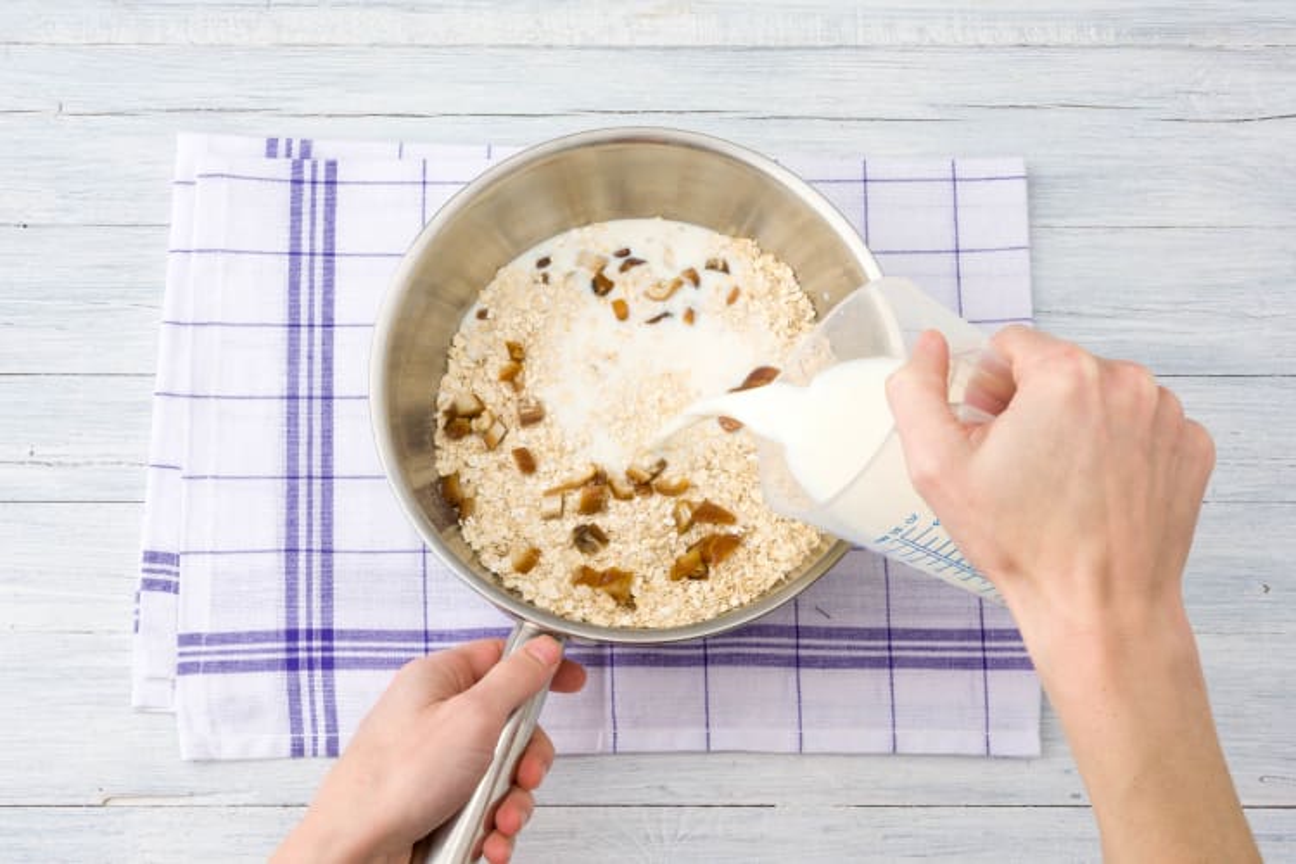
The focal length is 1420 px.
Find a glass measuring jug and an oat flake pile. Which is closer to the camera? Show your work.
Glass measuring jug: at (857, 425), depth ≈ 48.9 cm
Oat flake pile: at (602, 410), depth ≈ 59.5 cm
Depths: 48.9 < 59.5
Closer: glass measuring jug
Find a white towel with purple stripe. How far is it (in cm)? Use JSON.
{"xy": [355, 571], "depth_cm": 60.8}
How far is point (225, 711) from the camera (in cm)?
60.1
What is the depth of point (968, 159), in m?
0.642
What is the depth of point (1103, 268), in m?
0.642
